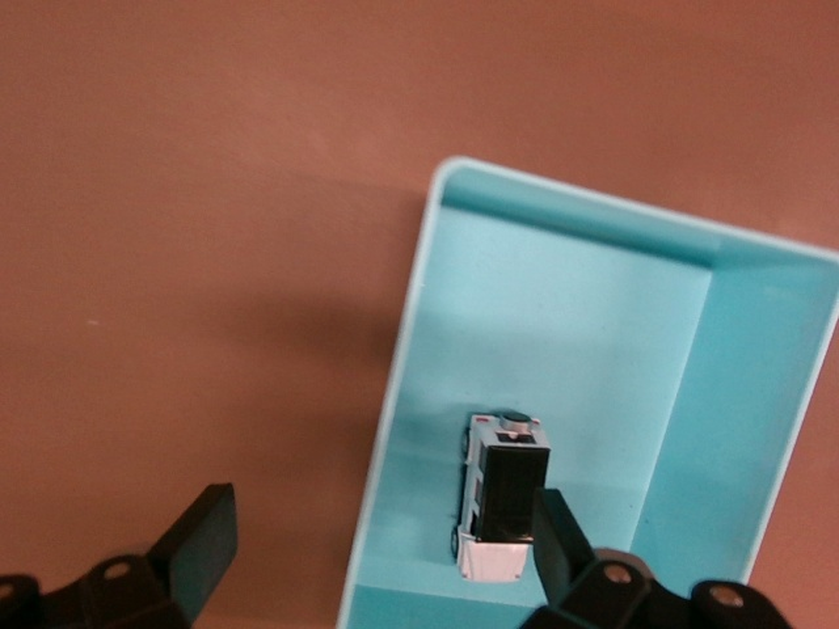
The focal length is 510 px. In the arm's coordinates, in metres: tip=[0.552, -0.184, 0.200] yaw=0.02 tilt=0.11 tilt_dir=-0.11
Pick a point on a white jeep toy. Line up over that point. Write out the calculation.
White jeep toy: at (501, 498)
Going straight down, the gripper lands at: (374, 363)
Gap right in the image ≈ 0.079 m
Gap up in the image ≈ -0.082 m
Image right, in the arm's axes = (cos(yaw), sin(yaw)) = (cos(0.02), sin(0.02)) = (1.000, 0.020)
Image up, in the arm's axes = (-sin(yaw), cos(yaw)) = (-0.020, 1.000)
Move = gap right × image right + gap up × image up = 0.079 × (1.000, 0.020) + (-0.082) × (-0.020, 1.000) = (0.081, -0.080) m
Goal = tip + move = (0.552, -0.184) + (0.081, -0.080) = (0.633, -0.264) m
Distance to move = √(0.081² + (-0.080)²) = 0.114 m
Lined up before the move (within 0.02 m)? 0.114 ≥ 0.02, so no
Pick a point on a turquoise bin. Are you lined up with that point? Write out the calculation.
Turquoise bin: at (774, 434)
Going straight down, the gripper lands at: (374, 363)
Gap right in the image ≈ 0.245 m
Gap up in the image ≈ -0.037 m
Image right, in the arm's axes = (cos(yaw), sin(yaw)) = (cos(0.02), sin(0.02)) = (1.000, 0.020)
Image up, in the arm's axes = (-sin(yaw), cos(yaw)) = (-0.020, 1.000)
Move = gap right × image right + gap up × image up = 0.245 × (1.000, 0.020) + (-0.037) × (-0.020, 1.000) = (0.246, -0.032) m
Goal = tip + move = (0.552, -0.184) + (0.246, -0.032) = (0.798, -0.216) m
Distance to move = √(0.246² + (-0.032)²) = 0.248 m
Lined up (within 0.02 m)? 0.248 ≥ 0.02, so no
